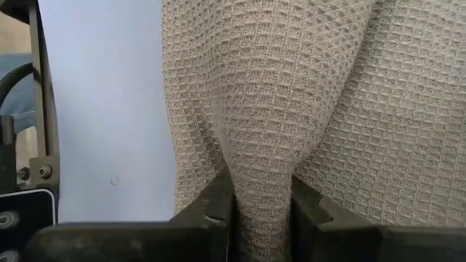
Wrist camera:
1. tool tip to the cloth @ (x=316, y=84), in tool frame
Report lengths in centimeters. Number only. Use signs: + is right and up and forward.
[1.9, 4.3, -1.3]
